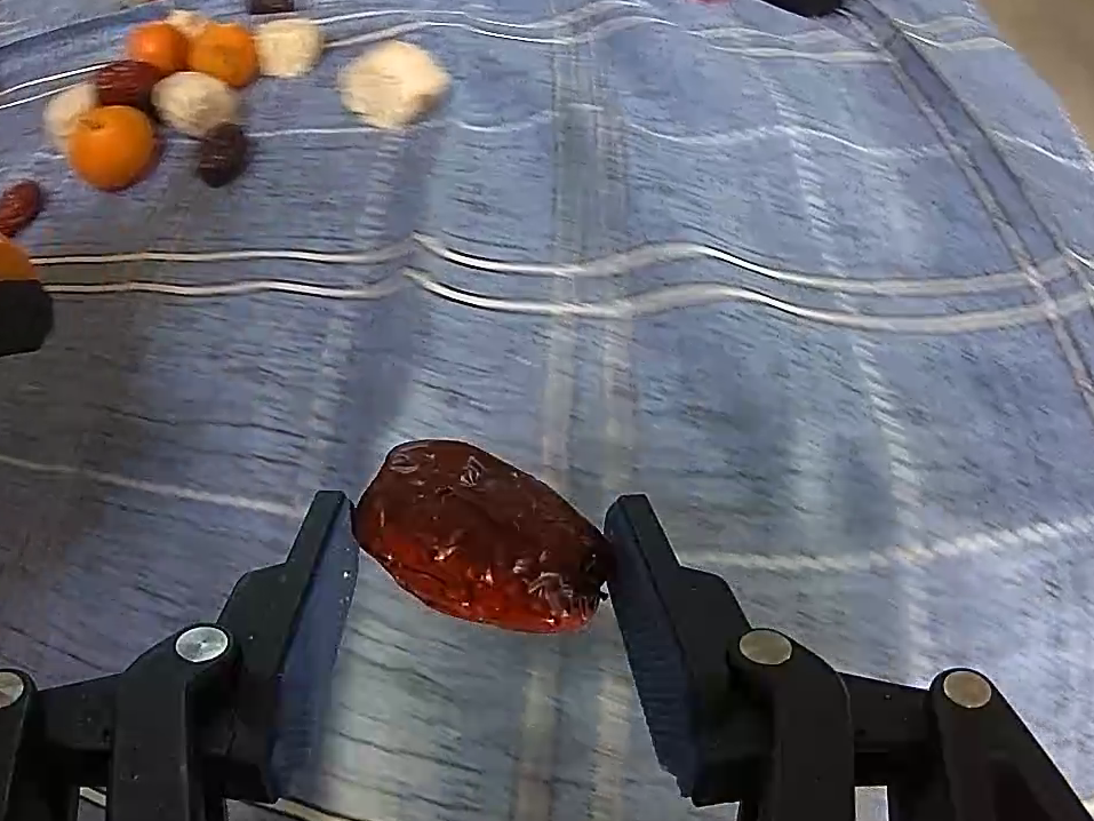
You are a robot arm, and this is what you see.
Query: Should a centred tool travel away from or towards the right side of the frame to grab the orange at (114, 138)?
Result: Away from
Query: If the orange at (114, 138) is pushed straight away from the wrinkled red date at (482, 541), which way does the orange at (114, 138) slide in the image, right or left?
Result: Left
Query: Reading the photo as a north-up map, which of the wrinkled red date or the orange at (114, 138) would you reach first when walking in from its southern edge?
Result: The wrinkled red date
